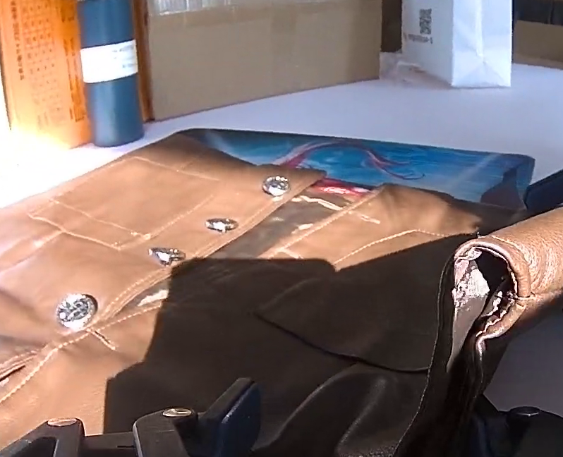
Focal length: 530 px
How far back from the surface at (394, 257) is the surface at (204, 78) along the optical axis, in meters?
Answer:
0.411 m
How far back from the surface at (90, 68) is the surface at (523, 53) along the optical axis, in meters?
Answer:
1.049 m
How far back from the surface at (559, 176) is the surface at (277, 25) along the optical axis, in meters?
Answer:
0.451 m
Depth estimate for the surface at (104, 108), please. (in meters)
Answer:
0.568 m
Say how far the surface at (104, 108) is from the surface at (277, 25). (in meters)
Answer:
0.291 m
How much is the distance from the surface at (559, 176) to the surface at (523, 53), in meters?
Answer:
1.585 m
